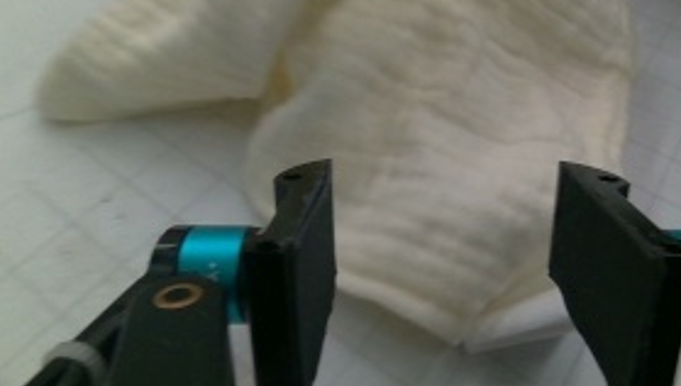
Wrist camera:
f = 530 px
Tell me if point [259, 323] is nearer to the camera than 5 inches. Yes.
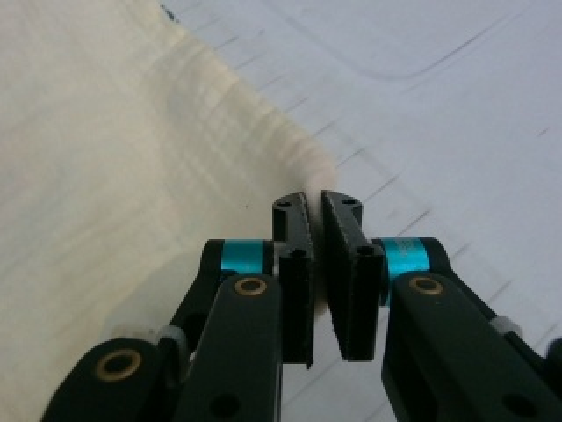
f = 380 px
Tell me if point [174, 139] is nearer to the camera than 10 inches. Yes.
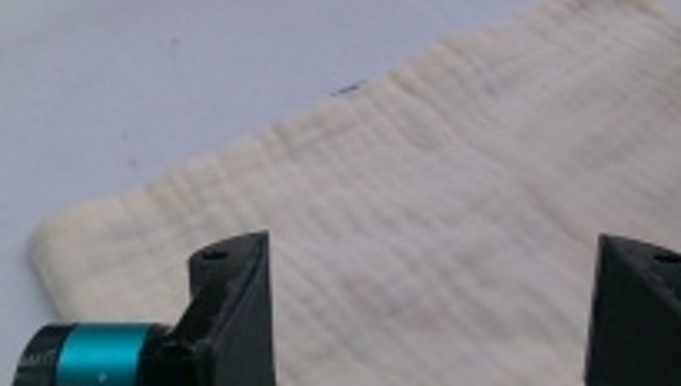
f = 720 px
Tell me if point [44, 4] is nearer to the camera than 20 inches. Yes.
